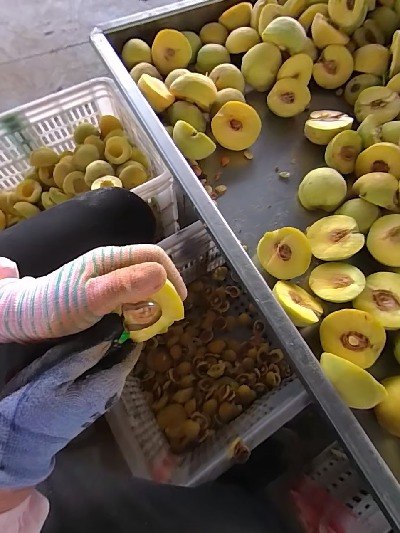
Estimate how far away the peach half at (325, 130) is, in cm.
44.7
